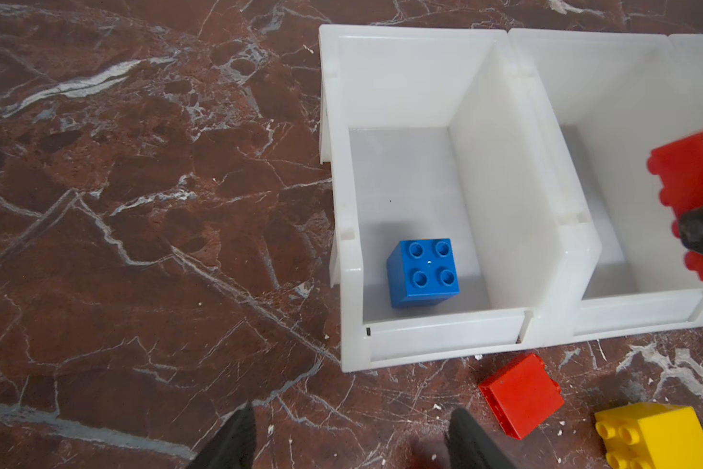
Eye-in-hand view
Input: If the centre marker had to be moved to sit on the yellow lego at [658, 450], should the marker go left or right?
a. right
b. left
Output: a
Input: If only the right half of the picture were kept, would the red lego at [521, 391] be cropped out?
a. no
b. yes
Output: a
